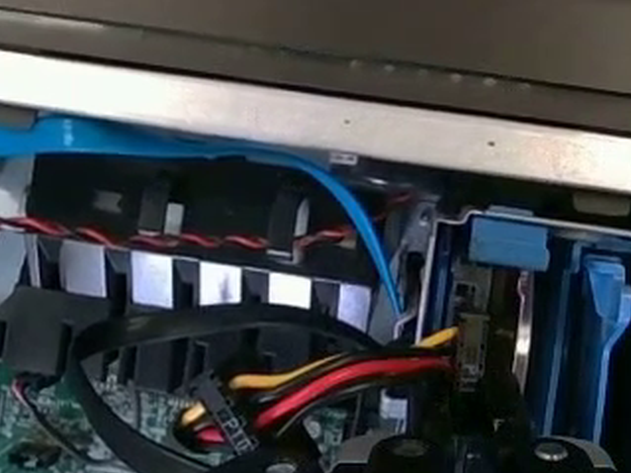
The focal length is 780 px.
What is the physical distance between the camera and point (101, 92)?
0.523ft

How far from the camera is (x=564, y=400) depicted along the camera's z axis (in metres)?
0.204

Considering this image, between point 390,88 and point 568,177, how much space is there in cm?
3.9

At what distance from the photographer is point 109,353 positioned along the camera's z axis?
0.244 metres

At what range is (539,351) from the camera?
205 millimetres

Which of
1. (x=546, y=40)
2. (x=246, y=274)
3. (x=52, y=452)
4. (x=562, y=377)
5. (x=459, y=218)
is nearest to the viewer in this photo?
(x=546, y=40)

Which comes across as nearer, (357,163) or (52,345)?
(357,163)

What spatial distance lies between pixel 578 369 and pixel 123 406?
7.63 inches

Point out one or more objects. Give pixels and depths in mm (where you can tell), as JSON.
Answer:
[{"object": "blue cable", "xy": [167, 147]}, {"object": "disk", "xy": [487, 357], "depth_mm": 169}]

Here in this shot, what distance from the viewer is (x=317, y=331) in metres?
0.226

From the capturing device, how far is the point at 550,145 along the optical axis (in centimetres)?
14.6

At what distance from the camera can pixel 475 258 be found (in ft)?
0.530

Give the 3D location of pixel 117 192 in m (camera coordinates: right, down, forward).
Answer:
(-0.056, -0.013, 0.232)

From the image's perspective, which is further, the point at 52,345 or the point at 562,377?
the point at 52,345

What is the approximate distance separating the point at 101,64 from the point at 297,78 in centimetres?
4.1

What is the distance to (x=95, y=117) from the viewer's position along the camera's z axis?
16.3cm

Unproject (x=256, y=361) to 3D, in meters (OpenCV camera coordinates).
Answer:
(-0.017, 0.037, 0.237)
